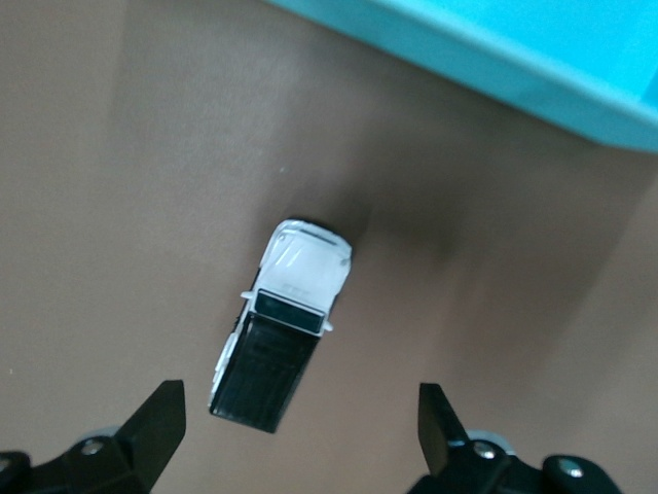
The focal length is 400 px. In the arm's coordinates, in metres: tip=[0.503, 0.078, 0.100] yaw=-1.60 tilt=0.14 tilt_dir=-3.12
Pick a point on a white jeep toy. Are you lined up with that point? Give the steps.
White jeep toy: pixel (293, 310)
Where the gripper would land: (309, 332)
Error right in the image ≈ -0.009 m
Error up in the image ≈ 0.010 m
Image right, in the arm's axes = (cos(yaw), sin(yaw)) = (cos(-1.60), sin(-1.60)) = (-0.029, -1.000)
Image up, in the arm's axes = (-sin(yaw), cos(yaw)) = (1.000, -0.029)
Move = error right * image right + error up * image up = -0.009 * (-0.029, -1.000) + 0.010 * (1.000, -0.029) = (0.010, 0.009) m
New position = tip + move = (0.503, 0.078) + (0.010, 0.009) = (0.513, 0.087) m
Length of the move = sqrt(0.010^2 + 0.009^2) = 0.013 m
Lined up (within 0.02 m)? 0.013 < 0.02, so yes
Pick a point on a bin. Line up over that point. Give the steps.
Bin: pixel (494, 53)
Where the gripper would land: (309, 332)
Error right in the image ≈ 0.069 m
Error up in the image ≈ 0.129 m
Image right, in the arm's axes = (cos(yaw), sin(yaw)) = (cos(-1.60), sin(-1.60)) = (-0.029, -1.000)
Image up, in the arm's axes = (-sin(yaw), cos(yaw)) = (1.000, -0.029)
Move = error right * image right + error up * image up = 0.069 * (-0.029, -1.000) + 0.129 * (1.000, -0.029) = (0.127, -0.073) m
New position = tip + move = (0.503, 0.078) + (0.127, -0.073) = (0.630, 0.005) m
Length of the move = sqrt(0.127^2 + (-0.073)^2) = 0.146 m
Lined up already (within 0.02 m)? 0.146 >= 0.02, so no
